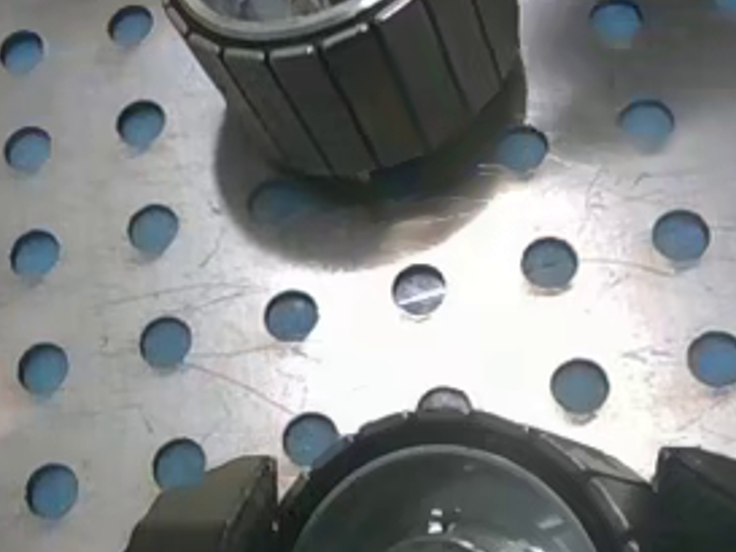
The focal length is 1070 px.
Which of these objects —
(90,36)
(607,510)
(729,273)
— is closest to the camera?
(607,510)

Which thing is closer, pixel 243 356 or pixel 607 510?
pixel 607 510

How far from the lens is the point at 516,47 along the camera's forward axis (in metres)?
0.126

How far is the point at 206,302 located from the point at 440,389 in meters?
0.031

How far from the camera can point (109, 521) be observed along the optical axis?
11.8 cm

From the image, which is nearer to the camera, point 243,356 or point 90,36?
point 243,356

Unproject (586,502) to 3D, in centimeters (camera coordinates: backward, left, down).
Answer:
(-9.7, -2.0, 2.1)

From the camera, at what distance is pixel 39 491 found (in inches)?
4.75

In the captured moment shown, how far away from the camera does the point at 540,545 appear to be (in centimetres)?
9.2

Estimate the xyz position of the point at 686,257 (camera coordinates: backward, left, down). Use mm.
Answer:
(-120, -36, -2)

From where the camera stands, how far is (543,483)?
0.318 ft

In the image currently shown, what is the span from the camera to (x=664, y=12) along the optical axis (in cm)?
13.2

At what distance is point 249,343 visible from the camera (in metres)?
0.125

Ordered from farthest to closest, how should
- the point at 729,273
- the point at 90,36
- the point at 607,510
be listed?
1. the point at 90,36
2. the point at 729,273
3. the point at 607,510

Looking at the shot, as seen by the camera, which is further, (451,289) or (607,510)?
(451,289)

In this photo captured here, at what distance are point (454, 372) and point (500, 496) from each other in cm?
2.4

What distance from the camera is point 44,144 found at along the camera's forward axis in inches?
5.53

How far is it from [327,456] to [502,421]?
0.057 feet

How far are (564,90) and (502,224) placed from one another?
0.019m

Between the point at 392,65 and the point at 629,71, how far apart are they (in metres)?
0.033

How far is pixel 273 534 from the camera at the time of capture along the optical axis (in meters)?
0.099

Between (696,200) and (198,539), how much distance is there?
0.233ft

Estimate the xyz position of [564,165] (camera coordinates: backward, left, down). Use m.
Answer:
(-0.127, -0.023, -0.013)
